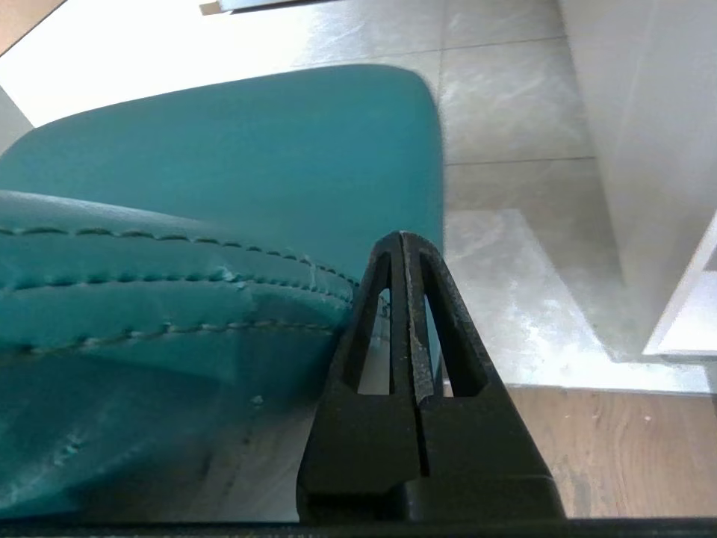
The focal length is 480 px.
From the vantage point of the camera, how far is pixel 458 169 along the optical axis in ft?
3.794

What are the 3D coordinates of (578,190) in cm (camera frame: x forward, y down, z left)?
(104.3, -16.9, -47.5)

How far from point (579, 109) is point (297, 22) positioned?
1137mm

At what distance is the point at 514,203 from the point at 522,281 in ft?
0.683

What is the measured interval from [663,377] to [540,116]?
0.713 m

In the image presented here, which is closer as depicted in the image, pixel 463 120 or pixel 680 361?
pixel 680 361

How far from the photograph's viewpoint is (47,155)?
367 millimetres

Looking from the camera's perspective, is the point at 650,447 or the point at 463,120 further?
the point at 463,120

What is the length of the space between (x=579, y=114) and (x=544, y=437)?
812 mm

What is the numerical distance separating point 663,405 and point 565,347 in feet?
0.542

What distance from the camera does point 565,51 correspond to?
135.0 cm

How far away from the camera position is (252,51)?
1743 millimetres

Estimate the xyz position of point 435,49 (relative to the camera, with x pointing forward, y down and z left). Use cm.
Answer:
(149.8, -68.2, -23.9)

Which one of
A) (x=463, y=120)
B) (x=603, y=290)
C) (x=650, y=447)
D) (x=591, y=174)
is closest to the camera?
(x=650, y=447)

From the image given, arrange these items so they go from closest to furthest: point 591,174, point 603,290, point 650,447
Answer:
point 650,447, point 603,290, point 591,174

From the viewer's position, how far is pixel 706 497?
663 mm

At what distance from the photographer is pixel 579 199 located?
1.029 metres

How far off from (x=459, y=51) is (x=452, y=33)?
0.118 m

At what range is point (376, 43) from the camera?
1.599 meters

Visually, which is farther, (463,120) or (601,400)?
(463,120)

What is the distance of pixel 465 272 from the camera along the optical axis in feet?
3.196

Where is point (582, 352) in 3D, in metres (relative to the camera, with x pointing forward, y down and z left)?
(0.824, 0.143, -0.382)

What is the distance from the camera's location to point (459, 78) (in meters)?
1.381
